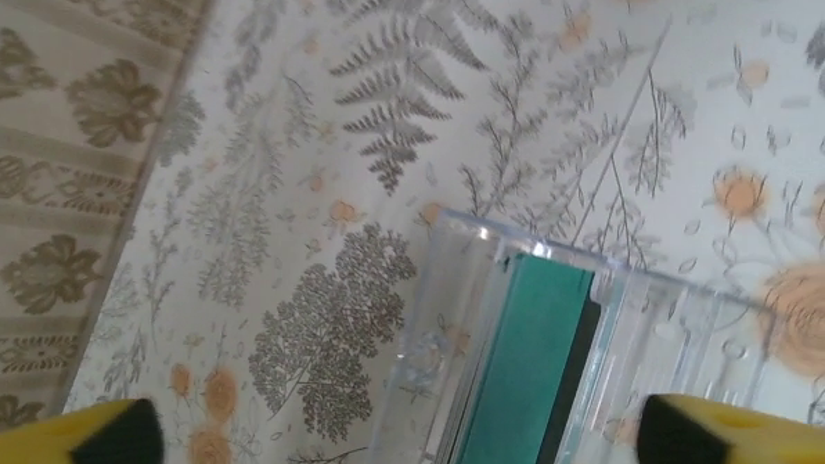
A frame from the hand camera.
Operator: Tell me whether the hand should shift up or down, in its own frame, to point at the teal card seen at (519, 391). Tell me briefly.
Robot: It's down in the gripper's frame.
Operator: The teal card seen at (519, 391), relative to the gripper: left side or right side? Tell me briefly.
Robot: The teal card seen at (519, 391)? right.
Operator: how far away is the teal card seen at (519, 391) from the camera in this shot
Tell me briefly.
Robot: The depth is 16.6 centimetres.
